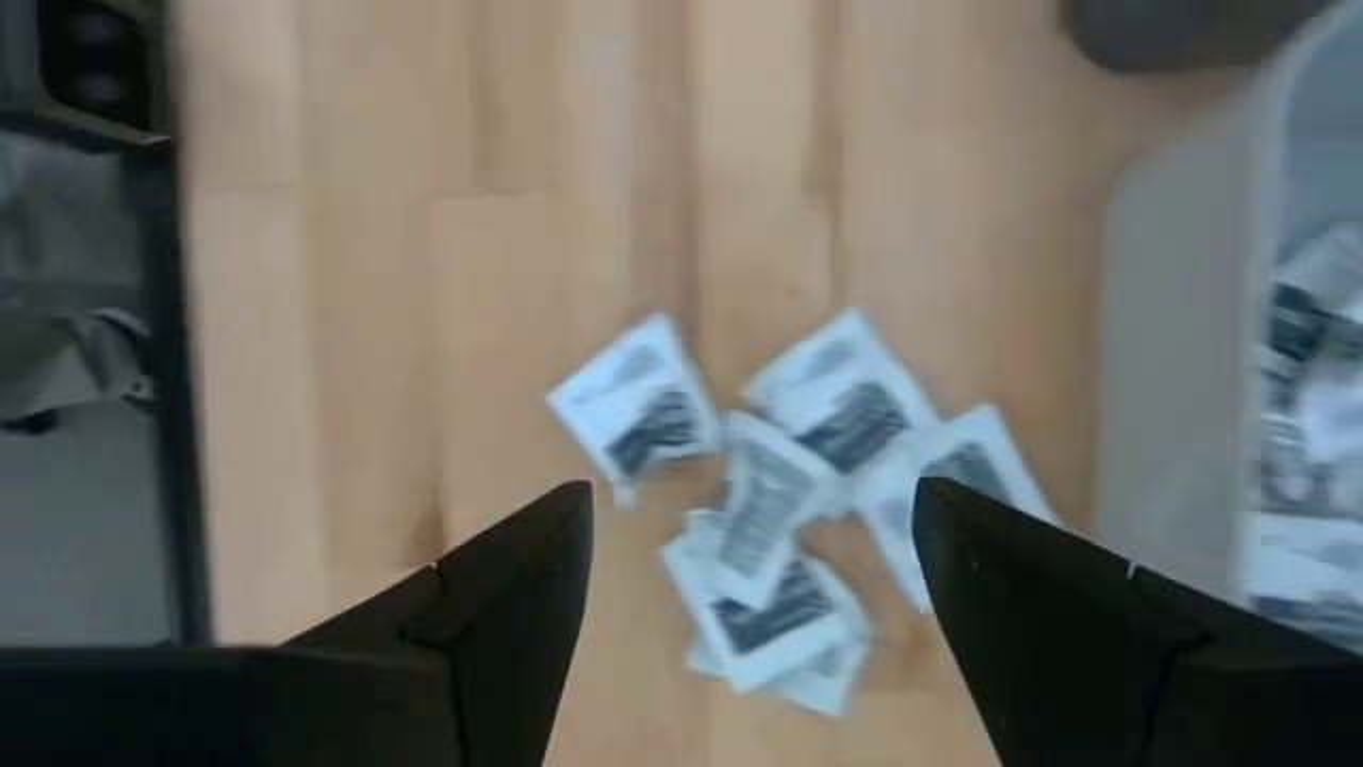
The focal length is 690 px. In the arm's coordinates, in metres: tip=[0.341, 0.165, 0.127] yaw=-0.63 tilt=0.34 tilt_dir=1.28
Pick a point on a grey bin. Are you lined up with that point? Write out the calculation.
Grey bin: pixel (1257, 177)
Spot straight below the gripper: (758, 428)
Gap right in the image ≈ 0.106 m
Gap up in the image ≈ 0.061 m
Image right, in the arm's axes = (cos(yaw), sin(yaw)) = (cos(-0.63), sin(-0.63)) = (0.808, -0.589)
Image up, in the arm's axes = (-sin(yaw), cos(yaw)) = (0.589, 0.808)
Move = gap right · image right + gap up · image up = 0.106 · (0.808, -0.589) + 0.061 · (0.589, 0.808) = (0.122, -0.013) m
Target = tip + move = (0.341, 0.165) + (0.122, -0.013) = (0.463, 0.152) m
Distance to move = √(0.122² + (-0.013)²) = 0.123 m
Lined up (within 0.02 m)? 0.123 ≥ 0.02, so no
